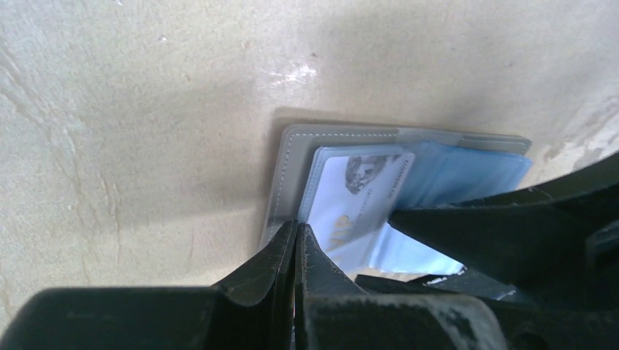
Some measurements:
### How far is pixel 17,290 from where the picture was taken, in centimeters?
Its depth is about 14.3 centimeters.

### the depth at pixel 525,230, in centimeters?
14.4 centimeters.

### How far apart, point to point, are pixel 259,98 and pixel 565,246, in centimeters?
roughly 14.9 centimeters

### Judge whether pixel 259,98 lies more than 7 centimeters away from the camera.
Yes

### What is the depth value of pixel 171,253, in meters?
I'd say 0.159 meters.

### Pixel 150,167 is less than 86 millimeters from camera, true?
No

